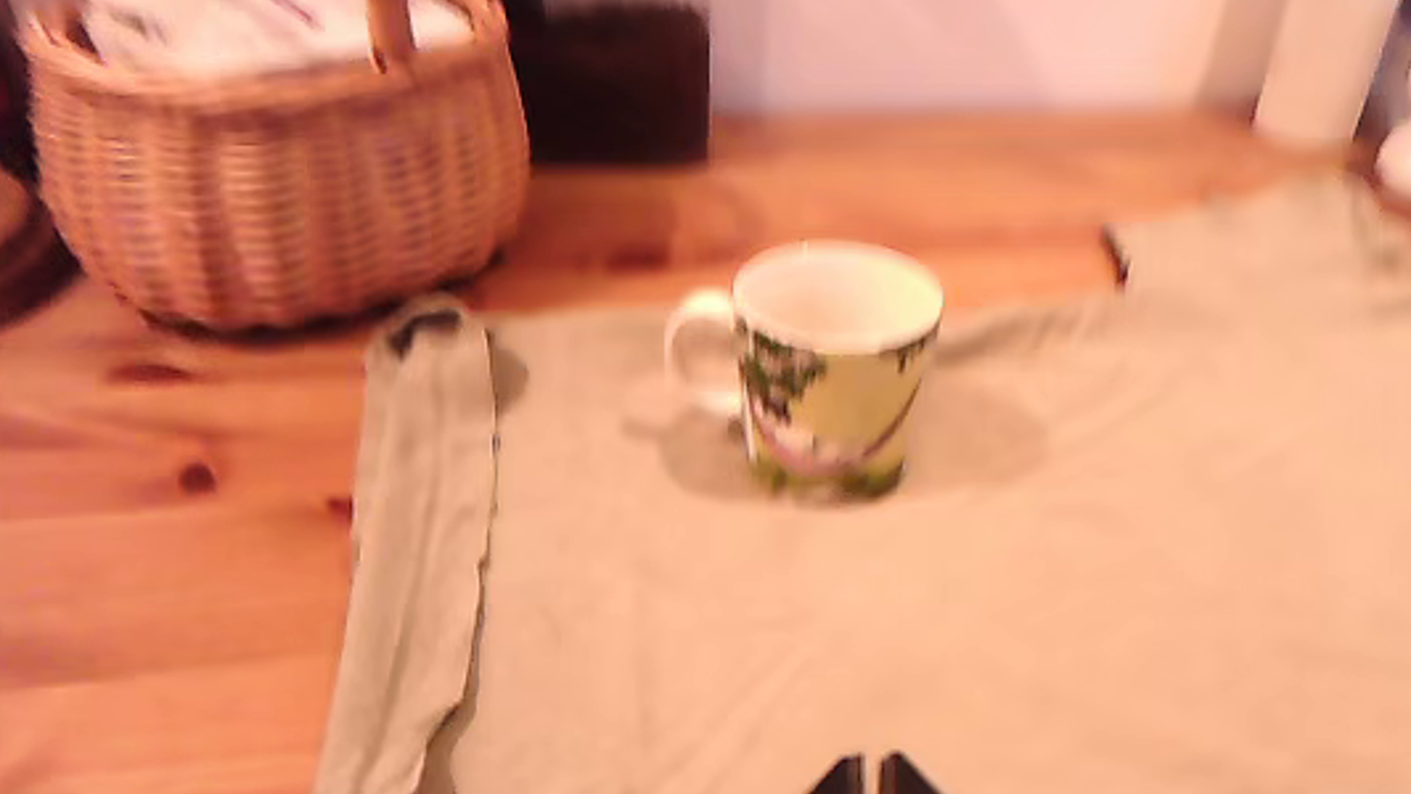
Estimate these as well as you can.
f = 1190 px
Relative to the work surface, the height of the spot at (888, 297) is 69 mm.
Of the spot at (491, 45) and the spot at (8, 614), the spot at (491, 45) is higher.
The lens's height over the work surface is 302 mm.
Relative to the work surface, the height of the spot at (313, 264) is 41 mm.
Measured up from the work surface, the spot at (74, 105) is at 107 mm.
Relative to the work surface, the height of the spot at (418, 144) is 84 mm.
